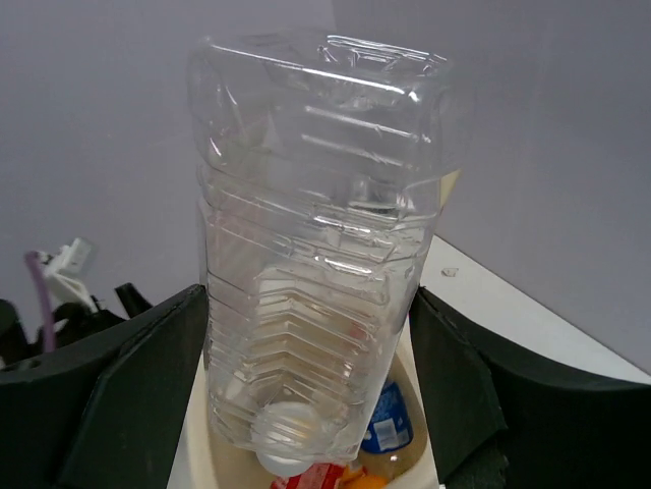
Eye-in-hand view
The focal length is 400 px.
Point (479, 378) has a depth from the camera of 80 millimeters.
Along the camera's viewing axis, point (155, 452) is 101 millimeters out.
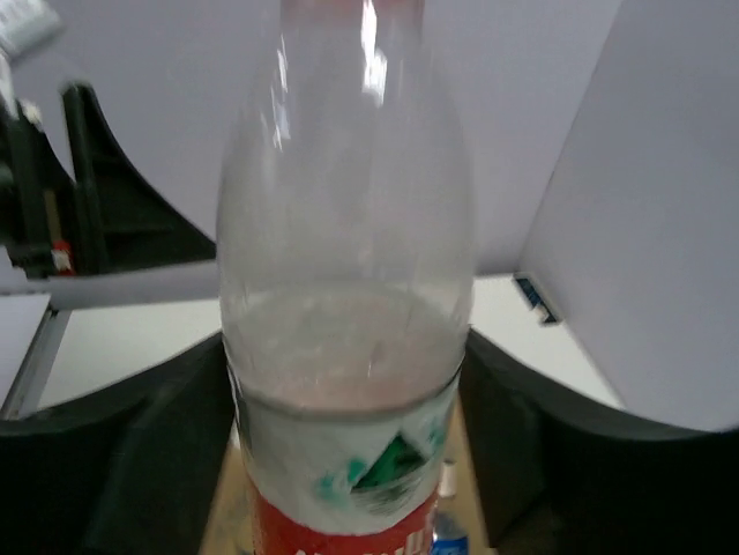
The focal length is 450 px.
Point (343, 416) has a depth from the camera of 106 millimeters.
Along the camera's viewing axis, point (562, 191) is 666 millimeters out.
